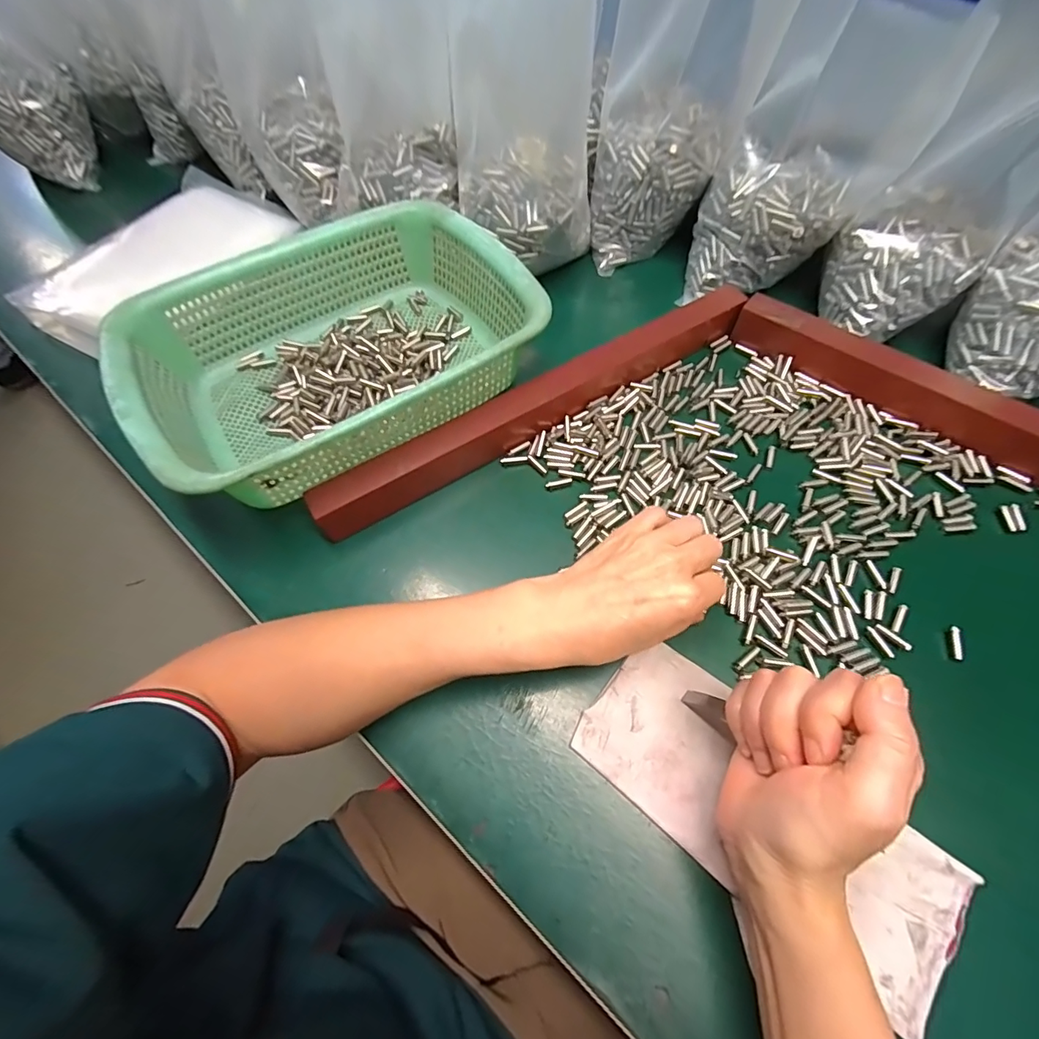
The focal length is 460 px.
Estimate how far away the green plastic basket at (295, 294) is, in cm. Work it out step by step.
Opposite edges: (126, 440), (535, 277)
Actual span ≈ 35.8 cm
Span in pixels = √((535 - 126)² + (440 - 277)²) = 440 px
Depth = focal length · actual span / span in pixels = 460 · 35.8 / 440 = 37.4 cm
